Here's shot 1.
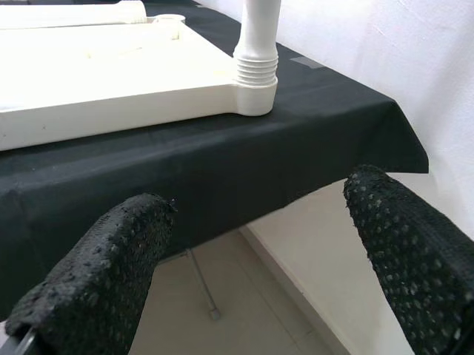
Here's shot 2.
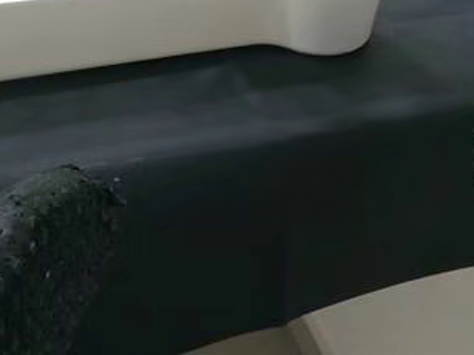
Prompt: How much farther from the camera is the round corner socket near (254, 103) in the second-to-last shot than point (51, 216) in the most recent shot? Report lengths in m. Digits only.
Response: 0.237

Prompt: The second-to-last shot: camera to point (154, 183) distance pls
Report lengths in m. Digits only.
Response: 0.255

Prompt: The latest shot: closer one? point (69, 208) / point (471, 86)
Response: point (69, 208)

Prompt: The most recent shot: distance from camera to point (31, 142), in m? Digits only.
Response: 0.226

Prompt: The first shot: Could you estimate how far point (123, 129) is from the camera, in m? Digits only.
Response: 0.286

